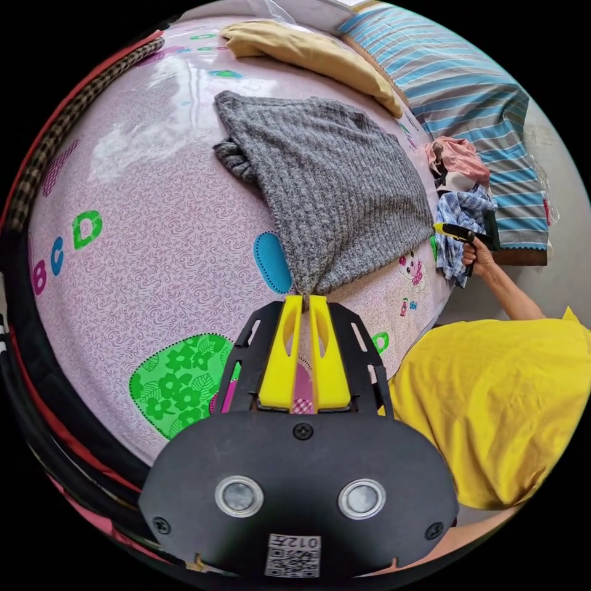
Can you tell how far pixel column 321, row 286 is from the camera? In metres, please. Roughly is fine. 0.19 metres
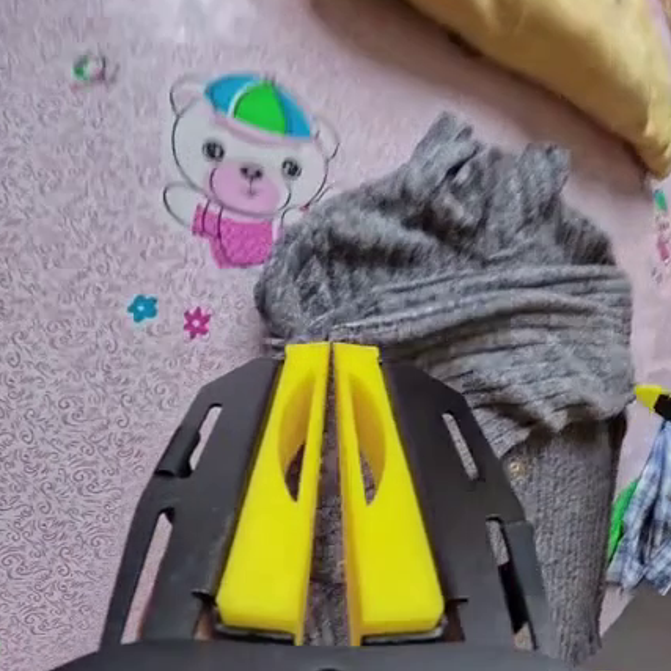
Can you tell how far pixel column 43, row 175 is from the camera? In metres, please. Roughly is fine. 0.17 metres
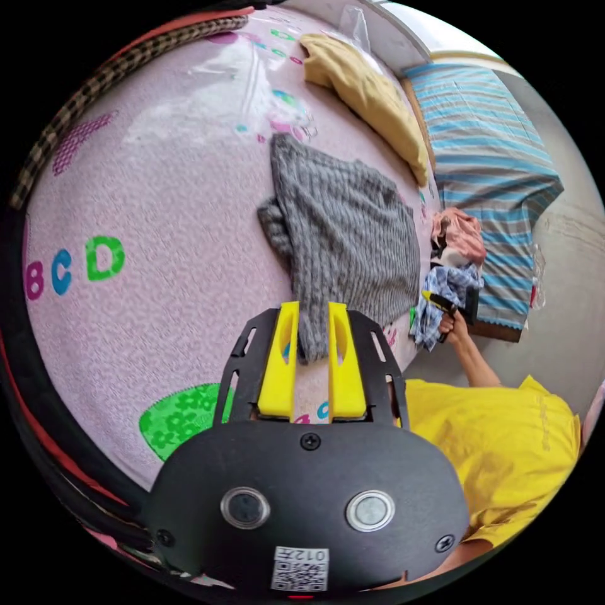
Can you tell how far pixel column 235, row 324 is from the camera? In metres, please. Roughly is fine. 0.17 metres
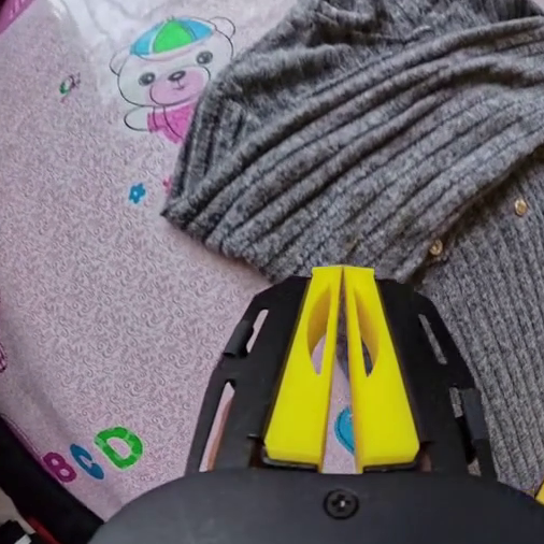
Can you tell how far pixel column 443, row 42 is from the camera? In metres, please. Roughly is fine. 0.17 metres
